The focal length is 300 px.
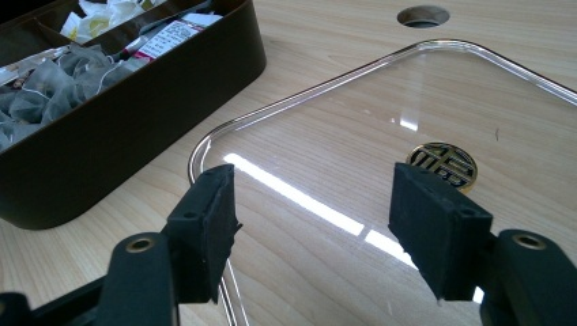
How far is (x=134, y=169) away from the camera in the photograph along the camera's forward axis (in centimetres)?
21.9

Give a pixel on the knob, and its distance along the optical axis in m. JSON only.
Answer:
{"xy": [442, 163], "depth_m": 0.148}

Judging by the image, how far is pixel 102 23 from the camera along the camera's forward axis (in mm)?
301

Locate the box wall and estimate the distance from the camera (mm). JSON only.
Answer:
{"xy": [135, 128], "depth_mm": 207}

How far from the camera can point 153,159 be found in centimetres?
22.8

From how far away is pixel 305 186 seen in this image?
18.9 centimetres

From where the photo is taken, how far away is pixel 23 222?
19.1 cm

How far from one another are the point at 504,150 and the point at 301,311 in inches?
6.11

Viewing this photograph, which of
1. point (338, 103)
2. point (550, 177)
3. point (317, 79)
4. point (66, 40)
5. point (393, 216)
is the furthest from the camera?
point (66, 40)

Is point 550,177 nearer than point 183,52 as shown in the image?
Yes

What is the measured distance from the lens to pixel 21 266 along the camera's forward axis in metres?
0.186

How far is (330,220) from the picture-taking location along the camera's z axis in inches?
6.70

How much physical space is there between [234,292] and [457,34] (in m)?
0.287

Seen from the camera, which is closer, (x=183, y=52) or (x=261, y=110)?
(x=183, y=52)

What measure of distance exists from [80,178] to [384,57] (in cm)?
25.5

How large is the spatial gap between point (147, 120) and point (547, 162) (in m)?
0.257

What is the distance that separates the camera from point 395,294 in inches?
5.48

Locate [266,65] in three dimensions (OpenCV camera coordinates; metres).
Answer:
(-0.022, -0.095, 0.290)

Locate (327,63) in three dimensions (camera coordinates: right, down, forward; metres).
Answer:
(0.037, -0.093, 0.276)
